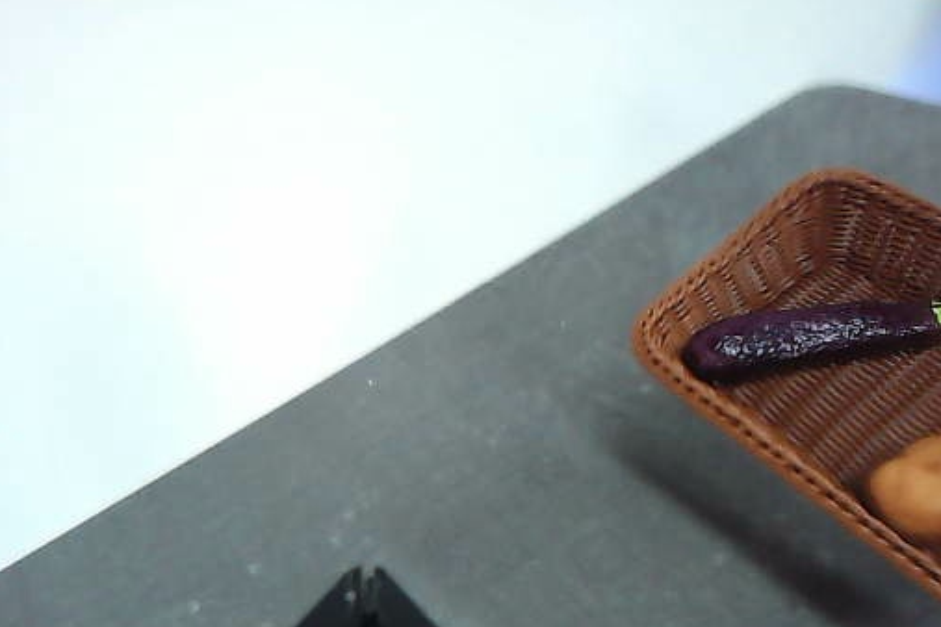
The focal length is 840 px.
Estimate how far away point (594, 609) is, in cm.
65.4
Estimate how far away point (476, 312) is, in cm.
96.3
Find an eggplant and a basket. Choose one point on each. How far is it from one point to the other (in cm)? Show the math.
Eggplant: pixel (806, 338), depth ≈ 57.0 cm
Basket: pixel (834, 240), depth ≈ 63.1 cm
Difference across the image ≈ 9.5 cm
Depth difference = 63.1 − 57.0 = 6.1 cm
Total distance = √(difference across the image² + depth difference²) = √(9.5² + 6.1²) = 11.3 cm
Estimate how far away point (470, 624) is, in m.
0.679
